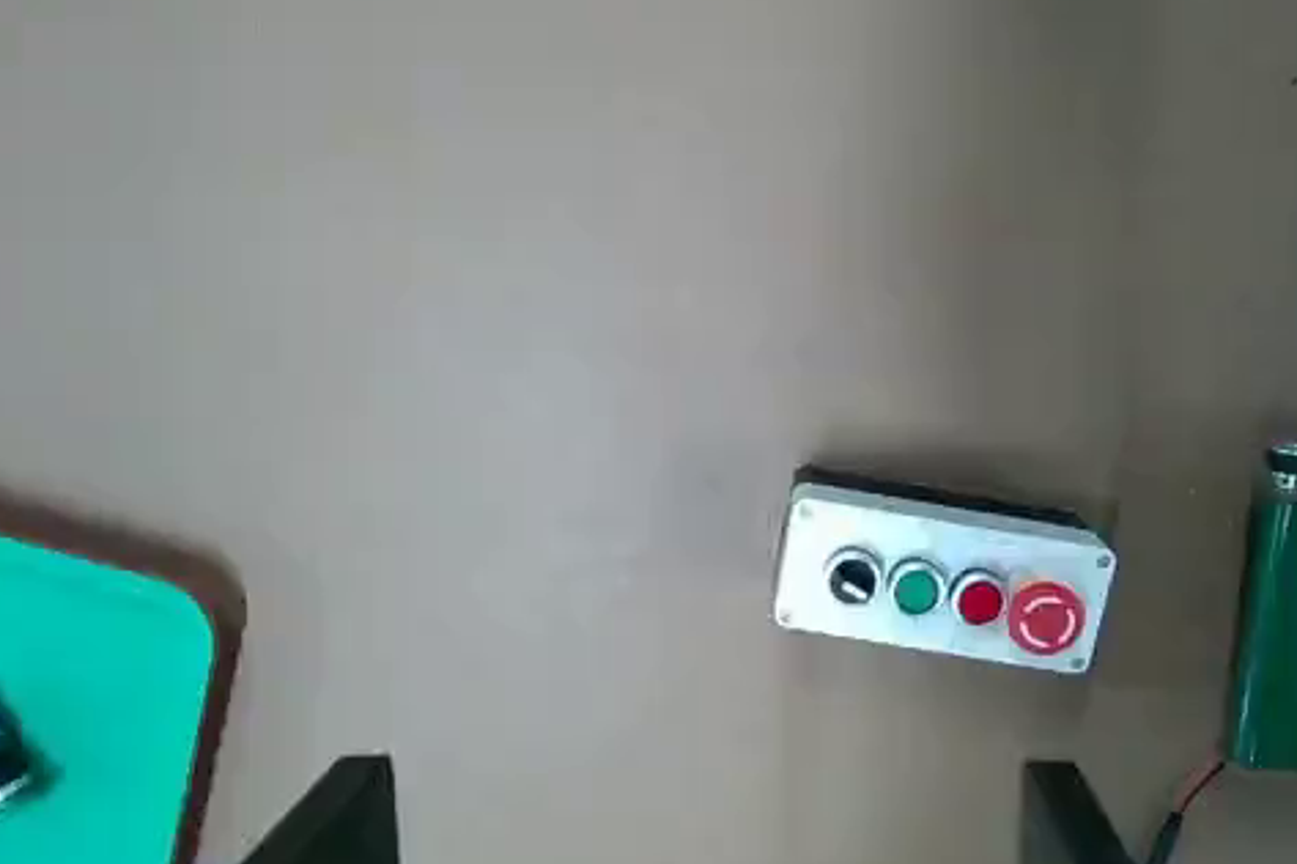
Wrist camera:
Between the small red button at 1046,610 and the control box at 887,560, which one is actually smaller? the small red button
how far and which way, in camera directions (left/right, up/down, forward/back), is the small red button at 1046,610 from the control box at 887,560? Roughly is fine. 0.08 metres right; 0.02 metres down; 0.01 metres back
